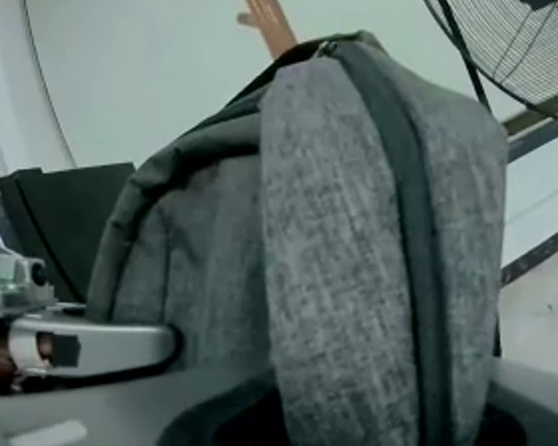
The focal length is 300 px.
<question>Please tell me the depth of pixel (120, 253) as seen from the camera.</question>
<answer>Around 0.23 m.</answer>
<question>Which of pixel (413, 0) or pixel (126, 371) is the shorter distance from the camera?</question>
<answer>Pixel (126, 371).</answer>
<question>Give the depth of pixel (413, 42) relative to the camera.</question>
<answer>Around 1.01 m.</answer>
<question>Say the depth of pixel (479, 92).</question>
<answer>Around 1.02 m.</answer>
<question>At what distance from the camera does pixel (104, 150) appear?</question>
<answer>Around 1.32 m.</answer>
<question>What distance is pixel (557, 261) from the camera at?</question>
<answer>Around 0.91 m.</answer>
